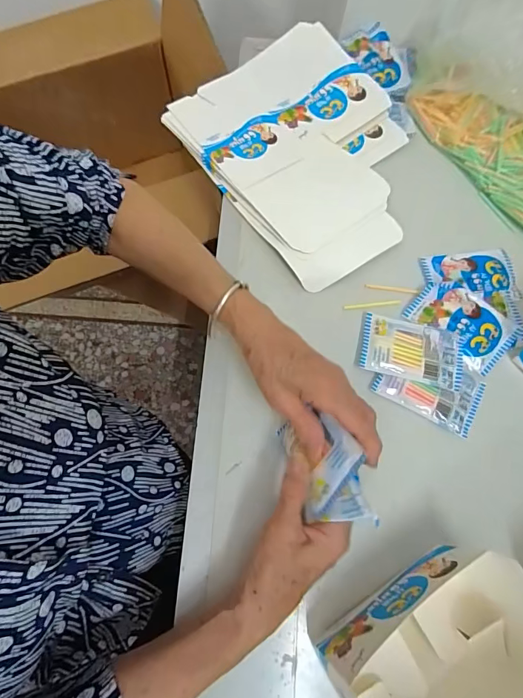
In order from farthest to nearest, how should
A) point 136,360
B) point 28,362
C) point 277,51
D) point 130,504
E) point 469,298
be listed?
point 136,360, point 277,51, point 469,298, point 130,504, point 28,362

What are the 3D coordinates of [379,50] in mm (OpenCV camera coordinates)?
(161, -410, 573)

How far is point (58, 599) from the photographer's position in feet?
0.900

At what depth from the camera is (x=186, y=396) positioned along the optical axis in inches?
41.33

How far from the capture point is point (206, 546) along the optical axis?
0.344 metres

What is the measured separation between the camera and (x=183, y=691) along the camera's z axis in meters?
0.255

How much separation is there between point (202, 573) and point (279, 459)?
0.120 metres

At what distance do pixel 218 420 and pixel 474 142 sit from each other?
1.515 ft

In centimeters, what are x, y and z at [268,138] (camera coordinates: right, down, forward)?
(0.8, -25.9, 50.2)

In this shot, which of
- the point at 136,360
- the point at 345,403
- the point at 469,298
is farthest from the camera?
the point at 136,360

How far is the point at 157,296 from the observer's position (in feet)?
2.826

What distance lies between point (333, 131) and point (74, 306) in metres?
0.875

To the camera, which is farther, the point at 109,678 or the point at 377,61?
the point at 377,61

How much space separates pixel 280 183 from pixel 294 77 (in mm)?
157

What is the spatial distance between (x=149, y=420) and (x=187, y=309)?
413 mm

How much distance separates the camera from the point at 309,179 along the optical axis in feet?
1.590

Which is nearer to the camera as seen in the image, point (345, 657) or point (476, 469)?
point (345, 657)

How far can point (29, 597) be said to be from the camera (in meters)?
0.238

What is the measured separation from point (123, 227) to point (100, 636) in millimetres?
378

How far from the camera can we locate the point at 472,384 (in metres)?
0.413

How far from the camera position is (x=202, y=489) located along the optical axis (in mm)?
362

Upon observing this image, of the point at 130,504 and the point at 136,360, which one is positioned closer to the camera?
the point at 130,504

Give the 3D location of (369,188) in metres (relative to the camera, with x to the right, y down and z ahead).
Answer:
(0.127, -0.189, 0.485)
